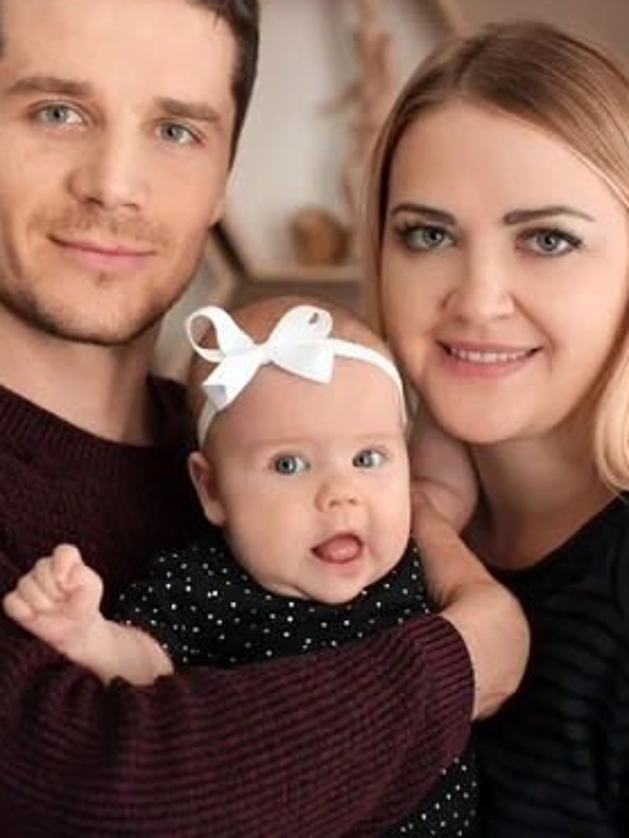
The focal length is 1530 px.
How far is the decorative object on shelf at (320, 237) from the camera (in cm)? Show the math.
Edge pixels: (289, 237), (352, 237)
Physical size ~ 12.3 cm
Size in pixels = 352 - 289 = 63 px
Distance = focal length * physical size / size in pixels = 1530 * 12.3 / 63 = 298.7 cm
